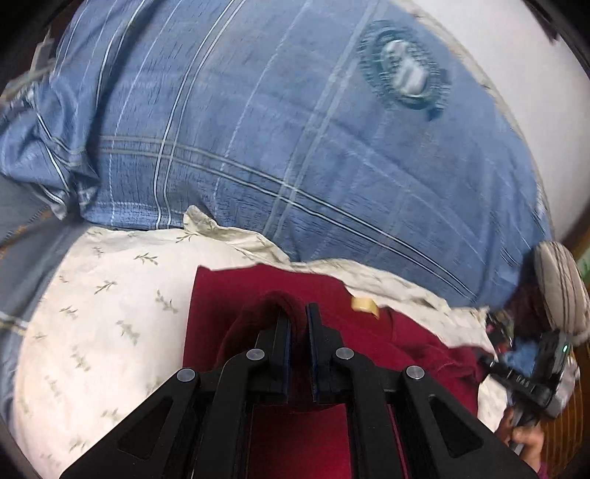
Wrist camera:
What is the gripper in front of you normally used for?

It is normally used for grasping and holding objects.

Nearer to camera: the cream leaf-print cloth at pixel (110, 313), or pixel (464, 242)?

The cream leaf-print cloth at pixel (110, 313)

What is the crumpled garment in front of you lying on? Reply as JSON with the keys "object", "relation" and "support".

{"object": "garment", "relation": "on", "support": "leaf-print cloth"}

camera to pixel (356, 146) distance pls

Approx. 25.3 cm

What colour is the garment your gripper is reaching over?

Dark red

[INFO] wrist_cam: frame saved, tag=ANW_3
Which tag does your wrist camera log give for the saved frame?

The saved frame's tag is ANW_3.

